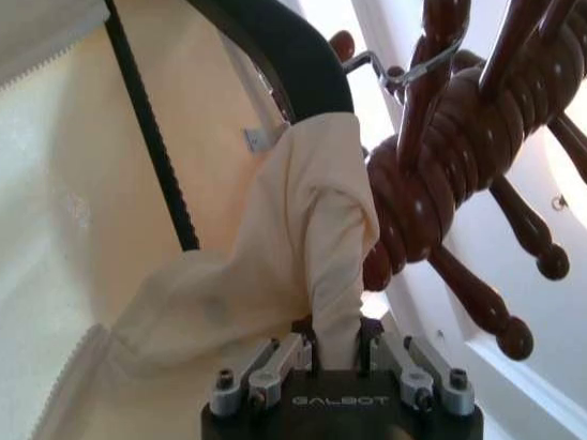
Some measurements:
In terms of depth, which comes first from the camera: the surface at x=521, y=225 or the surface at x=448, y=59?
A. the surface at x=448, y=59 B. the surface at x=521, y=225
A
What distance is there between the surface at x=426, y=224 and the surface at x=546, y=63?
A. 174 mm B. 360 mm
A
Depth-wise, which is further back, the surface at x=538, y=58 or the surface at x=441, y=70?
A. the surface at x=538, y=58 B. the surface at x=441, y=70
A
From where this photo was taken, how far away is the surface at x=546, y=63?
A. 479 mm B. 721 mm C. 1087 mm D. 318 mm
D
